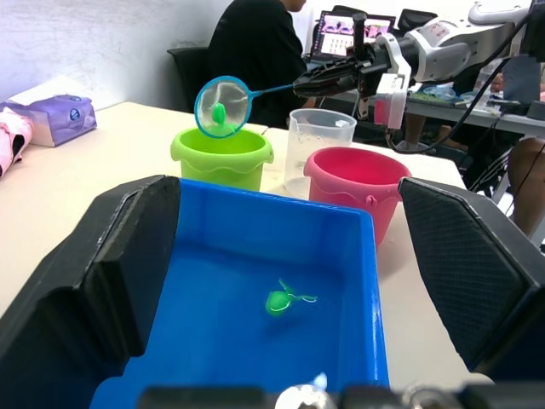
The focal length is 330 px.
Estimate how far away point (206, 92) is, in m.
0.35
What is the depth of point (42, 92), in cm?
58.5
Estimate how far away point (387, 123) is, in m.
0.33
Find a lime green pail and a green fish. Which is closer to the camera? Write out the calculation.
Lime green pail: at (232, 161), depth ~ 33.6 cm
Green fish: at (278, 302), depth ~ 24.8 cm
Depths: 24.8 < 33.6
Answer: green fish
